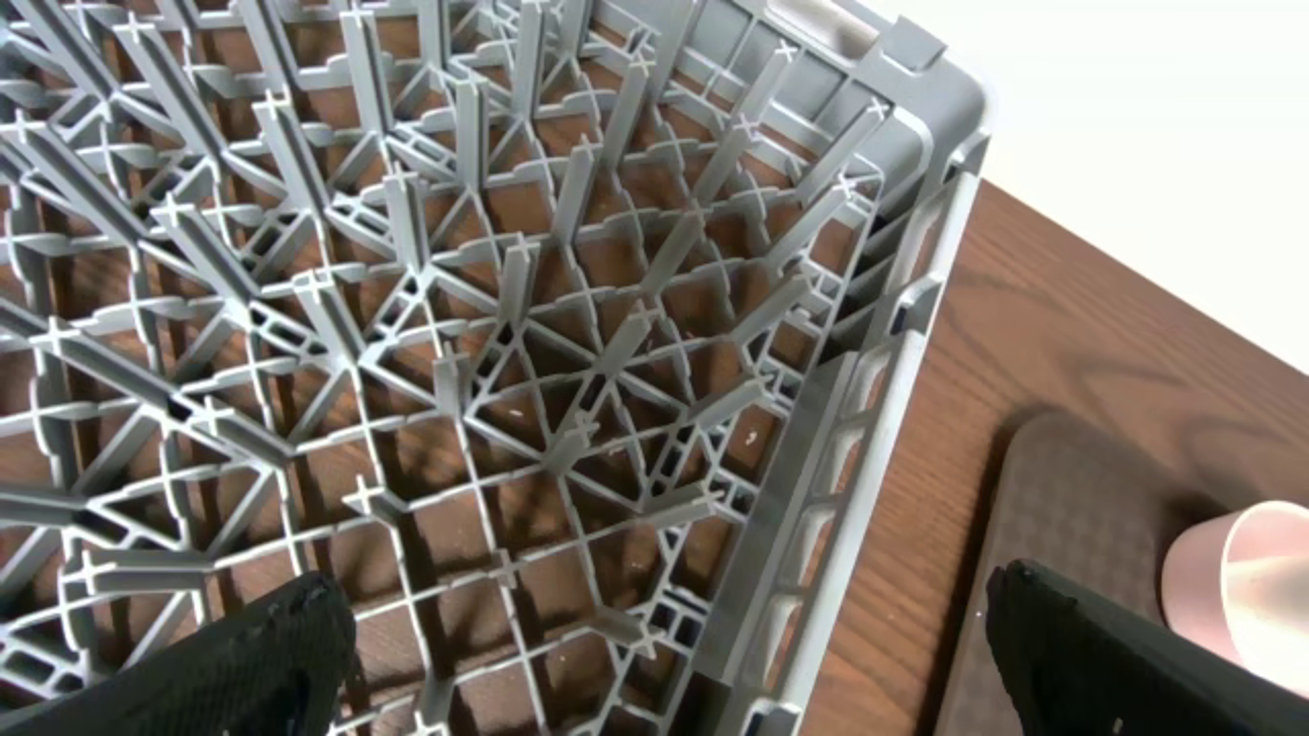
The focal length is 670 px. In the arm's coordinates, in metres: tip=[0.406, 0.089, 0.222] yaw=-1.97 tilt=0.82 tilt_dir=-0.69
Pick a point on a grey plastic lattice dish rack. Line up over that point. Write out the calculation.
Grey plastic lattice dish rack: pixel (479, 268)
Where the gripper would land: (514, 591)
Gap right in the image ~ -0.028 m
Gap up in the image ~ 0.153 m
Image right, in the arm's axes = (cos(yaw), sin(yaw)) = (cos(-1.97), sin(-1.97)) = (-0.389, -0.921)
Image up, in the arm's axes = (-sin(yaw), cos(yaw)) = (0.921, -0.389)
Move = gap right * image right + gap up * image up = -0.028 * (-0.389, -0.921) + 0.153 * (0.921, -0.389) = (0.152, -0.034) m
New position = tip + move = (0.406, 0.089) + (0.152, -0.034) = (0.558, 0.055) m
Distance to move = sqrt(0.152**2 + (-0.034)**2) = 0.156 m
Lined up to begin with (within 0.02 m)? 0.156 >= 0.02, so no
